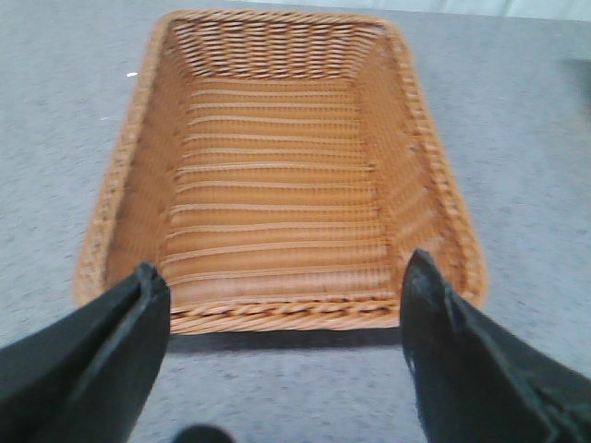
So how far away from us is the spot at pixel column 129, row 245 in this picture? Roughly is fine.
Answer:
From where the picture was taken, the spot at pixel column 129, row 245 is about 0.30 meters away.
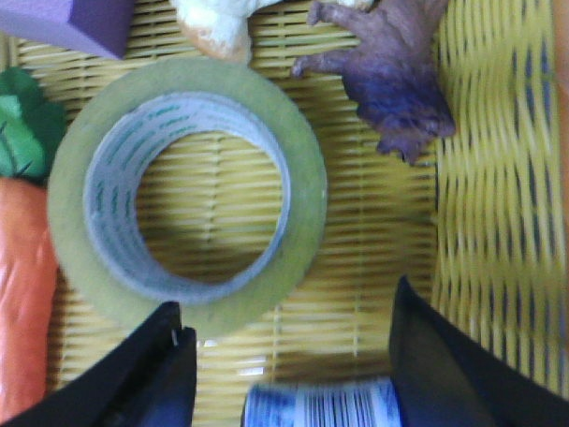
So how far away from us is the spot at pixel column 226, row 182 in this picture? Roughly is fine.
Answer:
From where the picture was taken, the spot at pixel column 226, row 182 is about 0.23 meters away.
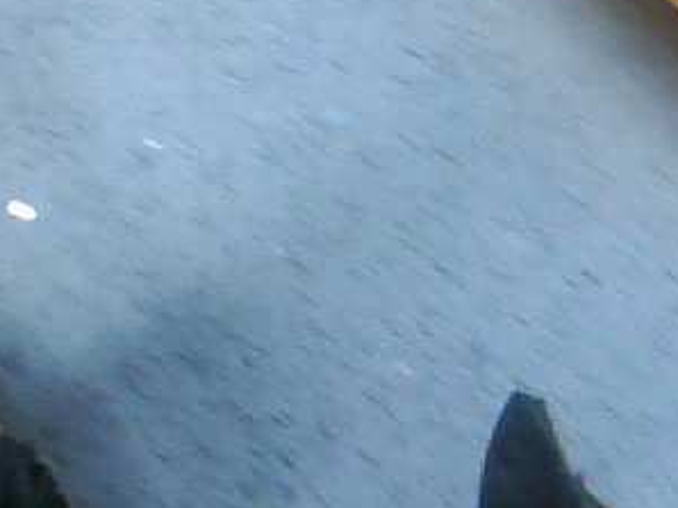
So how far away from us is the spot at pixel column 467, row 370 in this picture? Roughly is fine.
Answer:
From where the picture was taken, the spot at pixel column 467, row 370 is about 0.35 meters away.
